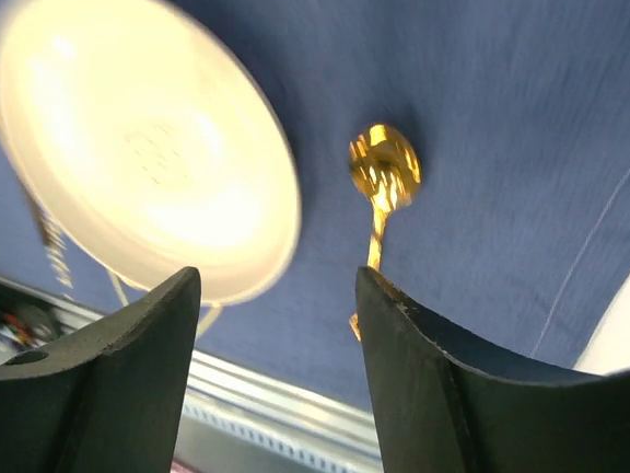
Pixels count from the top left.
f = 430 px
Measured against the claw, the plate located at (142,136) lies left.
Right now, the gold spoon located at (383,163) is 7.8 centimetres from the gripper tips.
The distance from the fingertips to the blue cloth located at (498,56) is 11.8 centimetres.
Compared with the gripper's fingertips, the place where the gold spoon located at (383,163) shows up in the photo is higher.
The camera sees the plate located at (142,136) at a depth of 25.5 centimetres.
